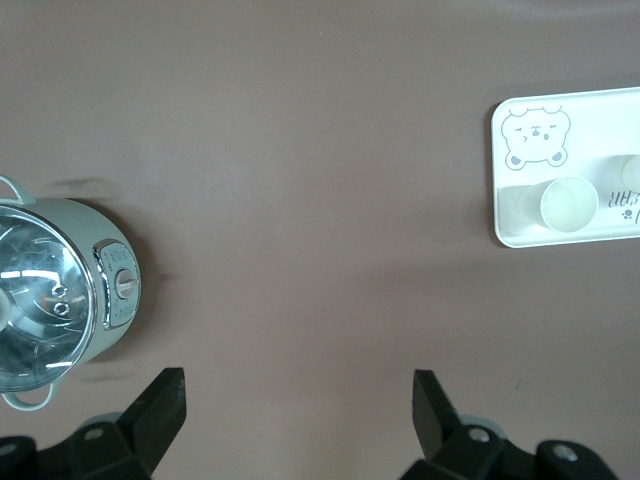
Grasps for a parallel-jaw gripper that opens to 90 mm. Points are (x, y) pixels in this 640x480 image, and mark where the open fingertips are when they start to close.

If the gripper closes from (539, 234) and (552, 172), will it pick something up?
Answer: Yes

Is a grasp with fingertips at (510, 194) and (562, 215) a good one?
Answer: No

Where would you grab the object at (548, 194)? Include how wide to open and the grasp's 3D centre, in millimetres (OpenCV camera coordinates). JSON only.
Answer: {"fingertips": [[551, 236], [558, 172]], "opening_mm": 90, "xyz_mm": [326, -56, 541]}

